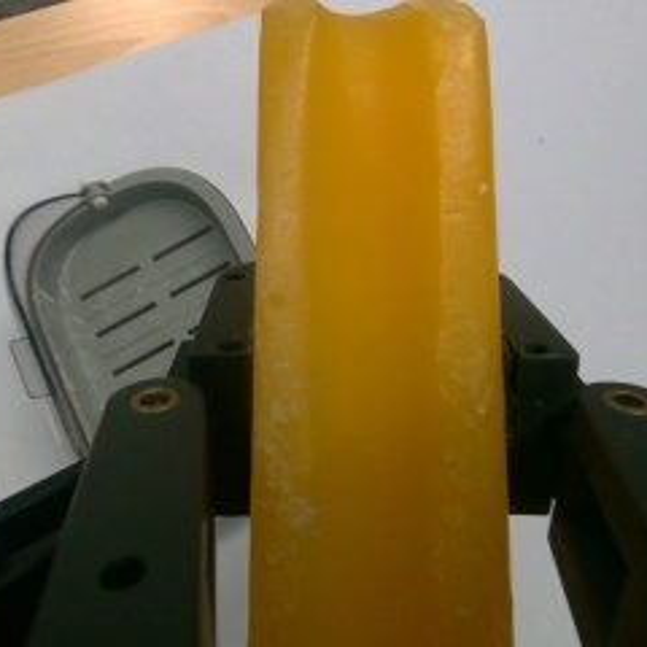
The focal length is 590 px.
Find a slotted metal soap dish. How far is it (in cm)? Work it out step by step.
Position in the image: (119, 249)
Opposite edges: (19, 369), (203, 179)
Span in pixels = sqrt((203 - 19)**2 + (369 - 179)**2) = 264 px
Real span ~ 9.8 cm
Distance from the camera = focal length * real span / span in pixels = 590 * 9.8 / 264 = 21.9 cm
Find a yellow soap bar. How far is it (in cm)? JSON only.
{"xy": [378, 572], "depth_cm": 6.4}
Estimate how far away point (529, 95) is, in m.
0.315
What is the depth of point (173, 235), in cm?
22.4
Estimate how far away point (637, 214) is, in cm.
29.9
